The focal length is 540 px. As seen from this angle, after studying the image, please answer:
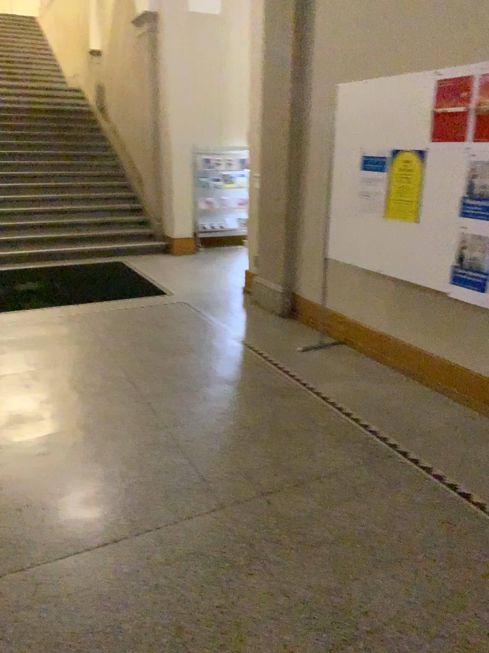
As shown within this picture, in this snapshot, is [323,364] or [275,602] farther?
[323,364]

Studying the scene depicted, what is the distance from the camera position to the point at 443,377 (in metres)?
3.48

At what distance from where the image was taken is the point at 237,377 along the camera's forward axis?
12.3 feet

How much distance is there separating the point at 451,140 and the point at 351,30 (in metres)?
1.54

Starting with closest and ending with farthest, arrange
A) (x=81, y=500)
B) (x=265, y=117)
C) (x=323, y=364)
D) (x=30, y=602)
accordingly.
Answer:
(x=30, y=602)
(x=81, y=500)
(x=323, y=364)
(x=265, y=117)

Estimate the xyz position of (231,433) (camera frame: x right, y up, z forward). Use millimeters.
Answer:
(-65, -637, 3010)

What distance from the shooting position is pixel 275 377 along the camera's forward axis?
376 cm

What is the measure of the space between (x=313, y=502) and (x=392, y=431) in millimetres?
843

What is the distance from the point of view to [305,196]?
4699mm

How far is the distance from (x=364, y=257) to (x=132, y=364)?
181 centimetres

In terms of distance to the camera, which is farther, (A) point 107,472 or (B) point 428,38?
(B) point 428,38

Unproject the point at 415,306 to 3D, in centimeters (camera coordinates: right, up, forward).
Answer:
(118, 9, 370)

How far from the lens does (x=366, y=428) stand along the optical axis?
3.09m

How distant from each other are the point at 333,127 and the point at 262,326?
1777mm

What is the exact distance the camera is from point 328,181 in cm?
412

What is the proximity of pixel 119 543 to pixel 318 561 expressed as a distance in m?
0.79

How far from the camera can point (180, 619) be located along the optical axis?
5.94 feet

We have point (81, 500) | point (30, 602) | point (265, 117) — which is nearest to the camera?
point (30, 602)

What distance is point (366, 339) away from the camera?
4.12m

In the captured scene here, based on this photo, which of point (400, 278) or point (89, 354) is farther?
point (89, 354)

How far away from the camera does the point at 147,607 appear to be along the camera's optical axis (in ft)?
6.10

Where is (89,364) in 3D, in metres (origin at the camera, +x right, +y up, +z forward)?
(-1.12, -0.33, 3.92)

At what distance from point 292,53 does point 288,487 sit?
3.66m
